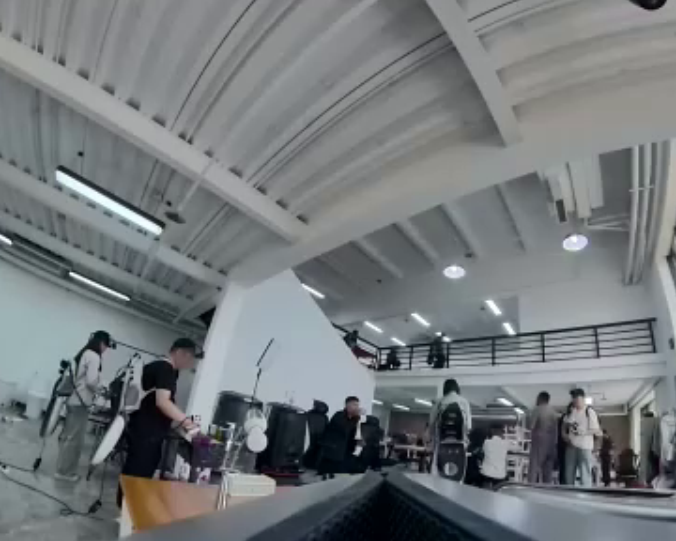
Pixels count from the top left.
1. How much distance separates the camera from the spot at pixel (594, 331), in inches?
Approximately 194.2in
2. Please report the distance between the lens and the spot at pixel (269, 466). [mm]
Approximately 3507mm
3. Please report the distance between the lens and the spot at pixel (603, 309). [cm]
Approximately 501.0cm
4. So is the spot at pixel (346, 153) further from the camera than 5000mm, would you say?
No
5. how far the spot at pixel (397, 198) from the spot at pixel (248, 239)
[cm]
Approximately 197.6cm
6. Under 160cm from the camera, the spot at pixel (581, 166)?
No
